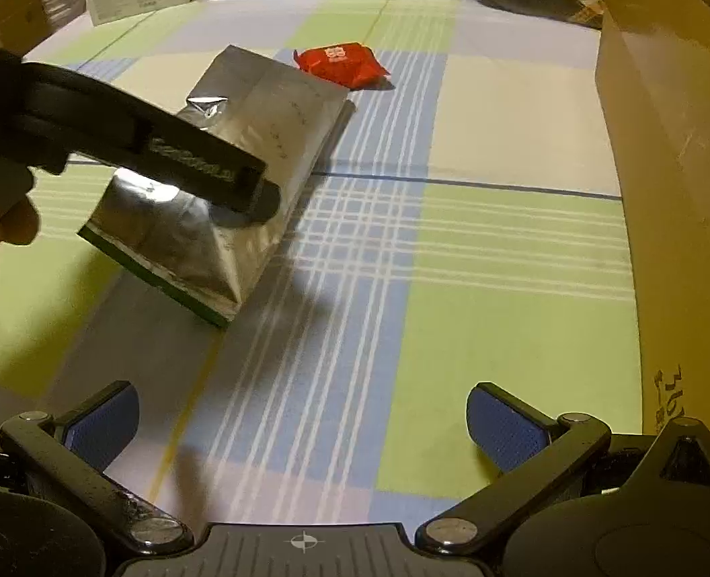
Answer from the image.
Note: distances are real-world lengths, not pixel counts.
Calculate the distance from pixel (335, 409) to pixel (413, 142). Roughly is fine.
The direct distance between pixel (335, 409) and pixel (413, 142) works out to 18 centimetres.
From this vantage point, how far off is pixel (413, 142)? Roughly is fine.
From the lens, pixel (413, 142) is about 30 centimetres away.
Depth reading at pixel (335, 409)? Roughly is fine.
From the lens, pixel (335, 409) is about 18 centimetres away.
